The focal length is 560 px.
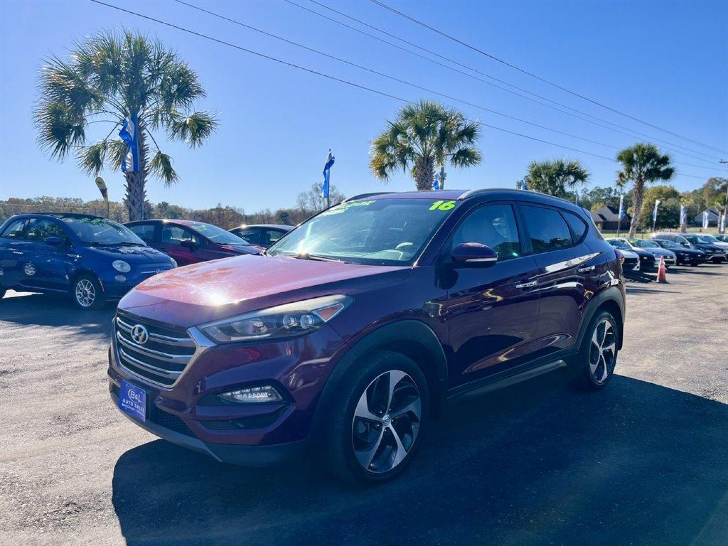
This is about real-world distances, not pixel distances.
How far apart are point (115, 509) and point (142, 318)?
1020mm

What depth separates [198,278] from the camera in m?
3.57

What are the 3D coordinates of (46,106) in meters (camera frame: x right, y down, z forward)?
(-9.04, -4.73, 15.98)

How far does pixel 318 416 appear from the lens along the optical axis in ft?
9.64

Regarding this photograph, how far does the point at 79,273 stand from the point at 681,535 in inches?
337

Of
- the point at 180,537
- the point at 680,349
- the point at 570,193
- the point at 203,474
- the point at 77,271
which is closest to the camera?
the point at 180,537

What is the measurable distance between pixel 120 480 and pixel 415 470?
178 centimetres

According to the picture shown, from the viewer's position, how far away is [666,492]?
339cm

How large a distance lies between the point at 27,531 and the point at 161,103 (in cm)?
1675

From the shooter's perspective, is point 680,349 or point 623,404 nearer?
point 623,404

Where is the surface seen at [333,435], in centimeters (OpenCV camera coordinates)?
(-16, 86, 298)

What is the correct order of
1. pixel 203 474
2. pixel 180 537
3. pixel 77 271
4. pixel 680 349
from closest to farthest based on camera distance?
pixel 180 537 → pixel 203 474 → pixel 680 349 → pixel 77 271

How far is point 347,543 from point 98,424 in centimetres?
237

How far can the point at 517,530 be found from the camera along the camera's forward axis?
9.48ft

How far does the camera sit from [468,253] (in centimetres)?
351

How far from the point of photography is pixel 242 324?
2873 mm

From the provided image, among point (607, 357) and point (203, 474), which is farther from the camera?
point (607, 357)

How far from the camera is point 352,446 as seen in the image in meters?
3.07

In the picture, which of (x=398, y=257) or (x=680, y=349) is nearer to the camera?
(x=398, y=257)

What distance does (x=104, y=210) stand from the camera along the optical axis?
2706 centimetres

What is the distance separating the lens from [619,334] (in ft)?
18.2

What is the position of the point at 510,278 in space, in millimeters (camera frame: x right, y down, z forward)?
(1061, 42, 4070)

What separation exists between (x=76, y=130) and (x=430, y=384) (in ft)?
53.6
